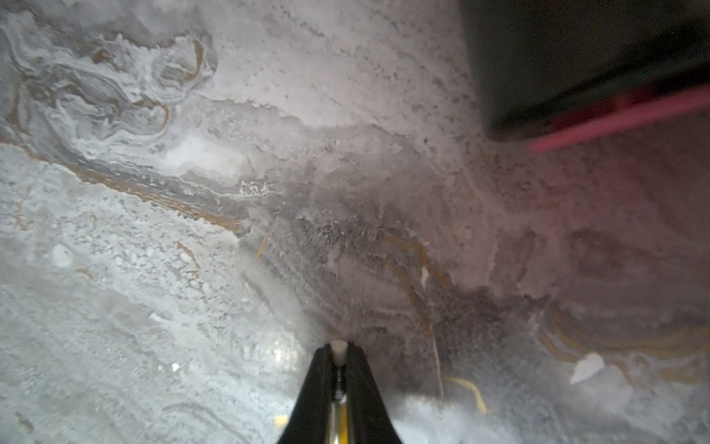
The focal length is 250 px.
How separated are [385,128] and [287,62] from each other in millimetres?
45

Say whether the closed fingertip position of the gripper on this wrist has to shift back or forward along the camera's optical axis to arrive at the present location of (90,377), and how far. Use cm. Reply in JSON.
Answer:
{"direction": "forward", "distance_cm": 1.9}

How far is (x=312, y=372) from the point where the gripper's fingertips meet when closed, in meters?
0.021

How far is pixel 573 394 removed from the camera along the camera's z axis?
0.288ft

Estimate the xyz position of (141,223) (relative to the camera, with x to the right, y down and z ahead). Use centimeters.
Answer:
(-8.6, 0.2, 10.7)

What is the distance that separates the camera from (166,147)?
0.340 ft

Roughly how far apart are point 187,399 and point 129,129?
11.1cm

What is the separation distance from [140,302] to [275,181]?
0.079 metres

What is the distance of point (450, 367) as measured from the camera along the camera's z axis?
3.65 inches

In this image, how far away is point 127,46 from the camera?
0.340ft

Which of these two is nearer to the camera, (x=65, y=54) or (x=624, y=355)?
(x=624, y=355)

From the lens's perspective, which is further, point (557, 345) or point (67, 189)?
point (67, 189)

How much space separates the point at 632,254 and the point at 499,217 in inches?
1.72

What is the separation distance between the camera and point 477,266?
9.0 centimetres

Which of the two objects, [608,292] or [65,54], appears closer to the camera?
[608,292]

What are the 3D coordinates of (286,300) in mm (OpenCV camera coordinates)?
(-22, 31, 100)

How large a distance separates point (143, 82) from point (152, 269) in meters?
0.074

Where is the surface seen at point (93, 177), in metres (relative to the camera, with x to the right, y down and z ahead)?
(-0.109, -0.017, 0.109)

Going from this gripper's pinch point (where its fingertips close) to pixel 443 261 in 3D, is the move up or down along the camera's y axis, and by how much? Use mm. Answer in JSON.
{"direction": "up", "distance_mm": 36}

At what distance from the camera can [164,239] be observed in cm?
10.6

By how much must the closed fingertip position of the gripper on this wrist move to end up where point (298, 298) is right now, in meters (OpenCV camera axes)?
(-0.017, -0.021, 0.004)

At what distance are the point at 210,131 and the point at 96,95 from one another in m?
0.055

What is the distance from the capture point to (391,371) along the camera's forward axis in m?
0.096

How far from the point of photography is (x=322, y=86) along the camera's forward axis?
94 mm

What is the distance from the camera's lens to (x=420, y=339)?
94 millimetres
